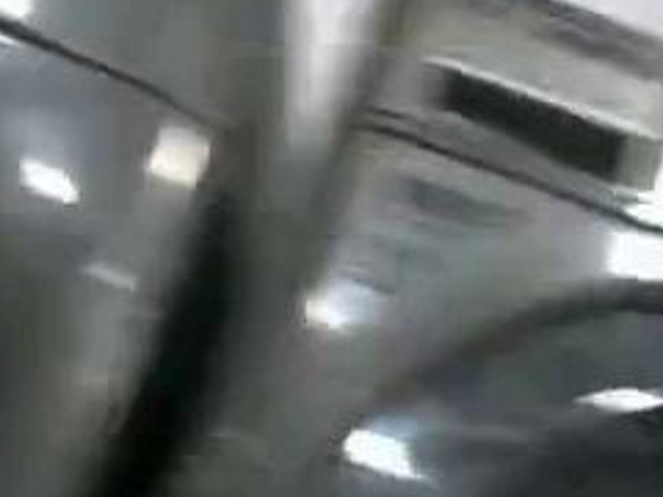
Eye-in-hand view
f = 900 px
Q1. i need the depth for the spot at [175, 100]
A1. 65.7 centimeters

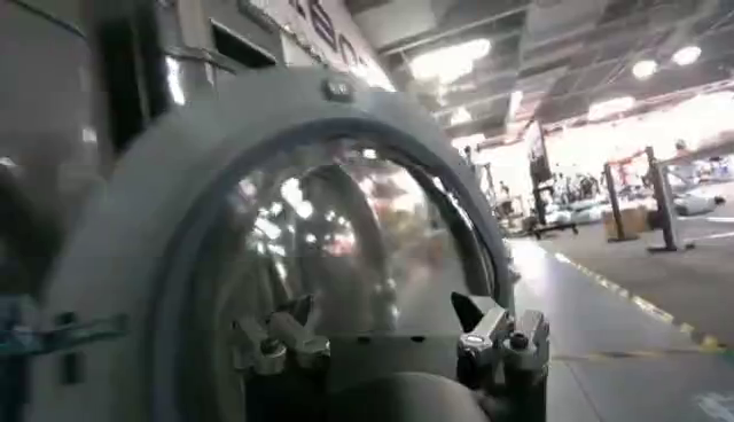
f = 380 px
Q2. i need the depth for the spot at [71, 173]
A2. 30.9 centimeters

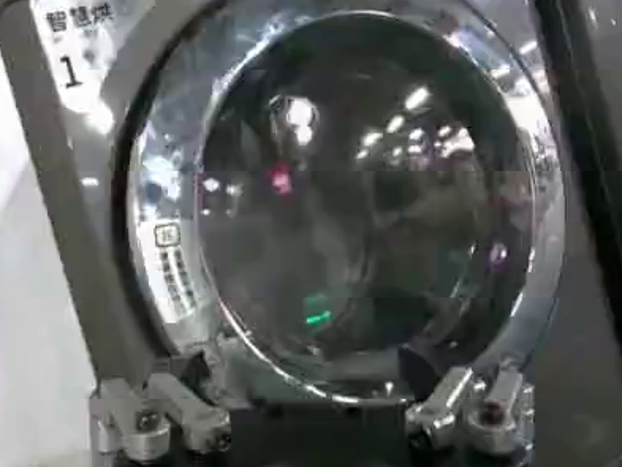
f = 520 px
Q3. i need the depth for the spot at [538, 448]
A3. 72.3 centimeters

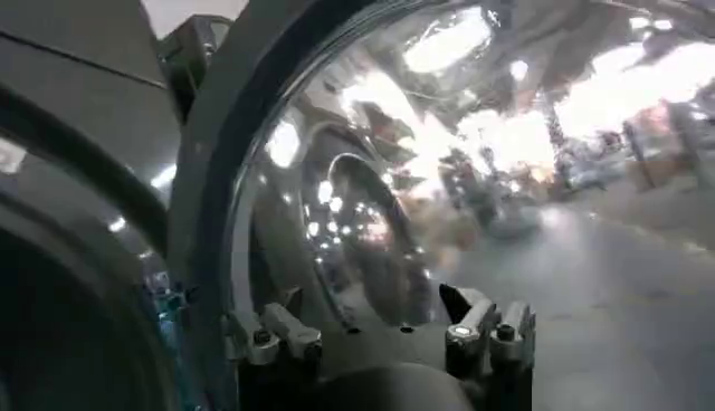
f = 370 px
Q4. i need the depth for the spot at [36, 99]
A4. 31.7 centimeters

